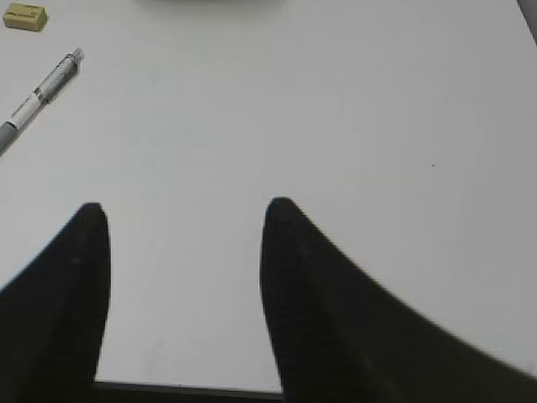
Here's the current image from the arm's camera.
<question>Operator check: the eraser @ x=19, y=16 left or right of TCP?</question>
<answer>left</answer>
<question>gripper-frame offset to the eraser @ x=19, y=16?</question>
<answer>left 14.2 cm, down 3.8 cm, forward 39.2 cm</answer>
